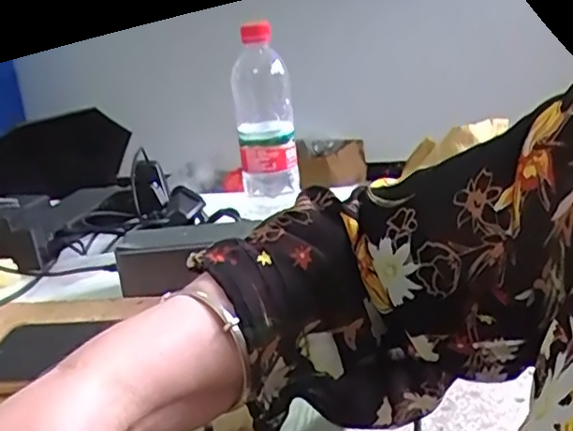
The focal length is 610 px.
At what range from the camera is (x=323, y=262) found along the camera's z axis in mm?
304

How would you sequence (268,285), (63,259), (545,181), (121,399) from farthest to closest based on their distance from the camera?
1. (63,259)
2. (268,285)
3. (545,181)
4. (121,399)

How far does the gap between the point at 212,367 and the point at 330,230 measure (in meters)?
0.097

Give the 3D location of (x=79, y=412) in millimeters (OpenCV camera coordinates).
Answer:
(-72, 69, 211)

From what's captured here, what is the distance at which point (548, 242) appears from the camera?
0.825 feet

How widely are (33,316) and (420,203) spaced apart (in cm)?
37.4

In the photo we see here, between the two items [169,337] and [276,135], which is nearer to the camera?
[169,337]

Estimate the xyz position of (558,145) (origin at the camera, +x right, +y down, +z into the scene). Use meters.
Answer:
(0.113, -0.029, 0.252)

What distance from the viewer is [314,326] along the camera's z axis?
0.954ft

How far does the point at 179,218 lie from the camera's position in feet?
2.043

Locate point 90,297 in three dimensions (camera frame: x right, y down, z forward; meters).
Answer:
(-0.181, 0.075, 0.559)

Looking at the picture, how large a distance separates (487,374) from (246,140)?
0.423 m

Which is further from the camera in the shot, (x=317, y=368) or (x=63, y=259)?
(x=63, y=259)

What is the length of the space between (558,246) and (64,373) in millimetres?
200

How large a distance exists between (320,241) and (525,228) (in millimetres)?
99

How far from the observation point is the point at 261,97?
2.193 ft

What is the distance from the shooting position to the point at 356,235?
31.8 cm

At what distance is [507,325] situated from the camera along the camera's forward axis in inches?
11.78

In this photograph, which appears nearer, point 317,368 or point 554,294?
point 554,294

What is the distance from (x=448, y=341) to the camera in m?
0.306

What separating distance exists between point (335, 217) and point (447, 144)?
7.094 feet

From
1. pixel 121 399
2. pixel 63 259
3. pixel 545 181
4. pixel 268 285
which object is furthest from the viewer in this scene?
pixel 63 259

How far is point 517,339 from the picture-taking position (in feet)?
0.993
